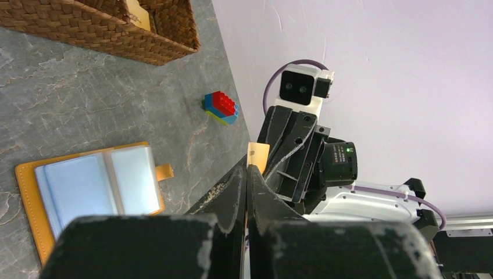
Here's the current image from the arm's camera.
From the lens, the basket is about 25.0 cm away.
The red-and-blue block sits 53.4 cm from the camera.
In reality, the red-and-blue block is 5.6 cm wide.
